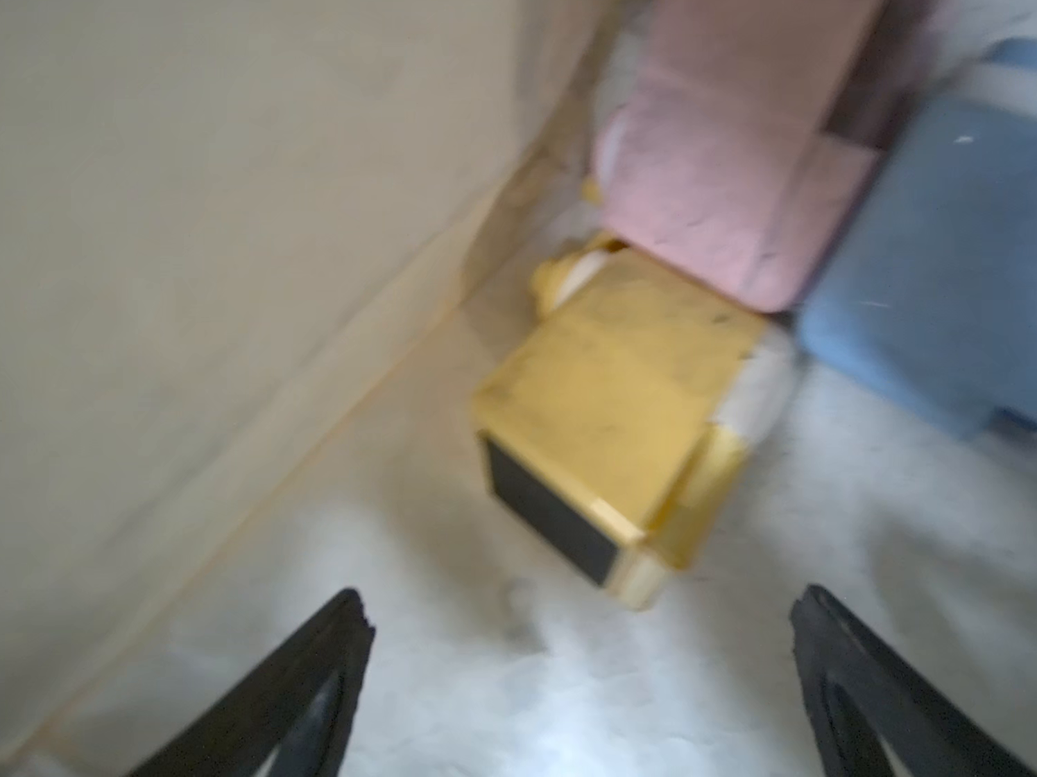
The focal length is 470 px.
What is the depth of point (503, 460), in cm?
13.3
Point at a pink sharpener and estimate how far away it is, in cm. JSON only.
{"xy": [723, 154], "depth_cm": 13.5}
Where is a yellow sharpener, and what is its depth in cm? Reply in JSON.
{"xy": [602, 407], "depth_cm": 13.0}
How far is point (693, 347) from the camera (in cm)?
14.2
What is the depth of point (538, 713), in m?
0.14
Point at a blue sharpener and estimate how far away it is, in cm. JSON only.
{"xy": [1032, 290], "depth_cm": 10.9}
